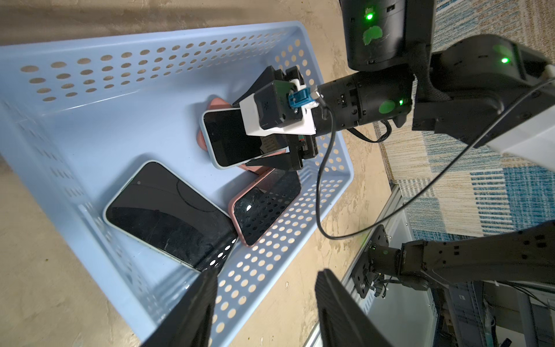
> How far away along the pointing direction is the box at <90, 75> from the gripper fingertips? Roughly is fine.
About 11 centimeters.
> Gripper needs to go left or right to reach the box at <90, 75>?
For the box at <90, 75>, it's left.
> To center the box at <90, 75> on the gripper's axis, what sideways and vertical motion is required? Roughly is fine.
Go 15 centimeters to the left and 8 centimeters up.
